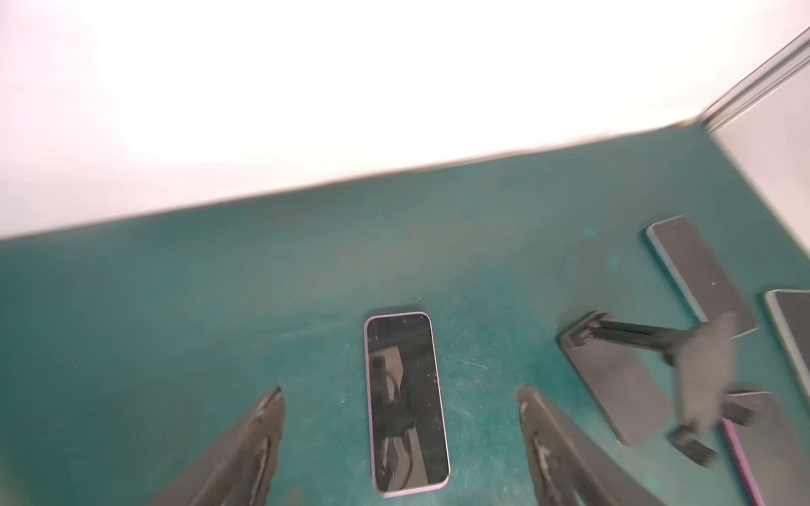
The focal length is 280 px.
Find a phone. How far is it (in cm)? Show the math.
Pixel: (406, 413)
Edges: (368, 407), (441, 400)
Apparent size = √((441 − 368)² + (407 − 400)²) = 73 px
Actual size ≈ 7.4 cm
Depth = focal length × actual size / apparent size = 280 × 7.4 / 73 = 28.4 cm
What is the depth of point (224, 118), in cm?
26.5
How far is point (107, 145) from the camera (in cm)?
25.8
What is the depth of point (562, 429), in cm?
7.2
